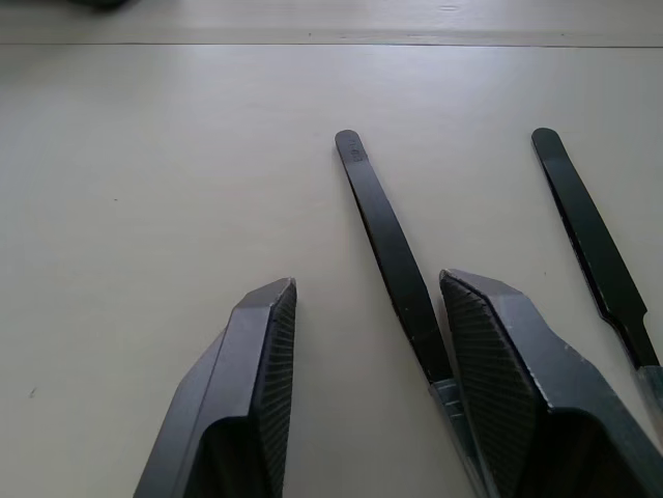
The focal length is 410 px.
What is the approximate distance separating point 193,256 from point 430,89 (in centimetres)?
11.1

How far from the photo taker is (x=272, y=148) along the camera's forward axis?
14.0cm

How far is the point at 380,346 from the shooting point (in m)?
0.10

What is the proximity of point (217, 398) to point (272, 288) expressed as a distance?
1.28 inches

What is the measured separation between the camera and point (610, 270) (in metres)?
0.11

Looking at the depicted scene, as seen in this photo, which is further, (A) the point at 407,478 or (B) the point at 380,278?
(B) the point at 380,278

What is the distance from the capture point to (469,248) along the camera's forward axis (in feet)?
0.38

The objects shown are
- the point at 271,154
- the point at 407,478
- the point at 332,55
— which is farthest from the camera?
the point at 332,55

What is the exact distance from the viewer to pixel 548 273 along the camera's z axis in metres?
0.11

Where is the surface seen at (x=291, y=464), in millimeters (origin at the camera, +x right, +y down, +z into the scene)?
(-8, 45, 83)

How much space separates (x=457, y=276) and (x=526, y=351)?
29 mm

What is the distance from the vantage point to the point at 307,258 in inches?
4.52

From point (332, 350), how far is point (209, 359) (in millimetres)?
39

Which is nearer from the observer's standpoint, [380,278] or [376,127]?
[380,278]

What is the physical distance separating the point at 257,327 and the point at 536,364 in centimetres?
4.5

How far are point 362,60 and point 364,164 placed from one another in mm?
67

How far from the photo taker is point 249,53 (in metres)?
0.18

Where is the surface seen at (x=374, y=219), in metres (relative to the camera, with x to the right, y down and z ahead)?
(0.012, -0.008, 0.118)

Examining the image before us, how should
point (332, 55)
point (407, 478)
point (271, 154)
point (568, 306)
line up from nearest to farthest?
point (407, 478) → point (568, 306) → point (271, 154) → point (332, 55)

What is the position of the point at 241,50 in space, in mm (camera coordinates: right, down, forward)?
(-39, -86, 178)

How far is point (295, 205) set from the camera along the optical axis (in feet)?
0.41

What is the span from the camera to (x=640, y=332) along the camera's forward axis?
0.10m

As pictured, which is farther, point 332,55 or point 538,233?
point 332,55
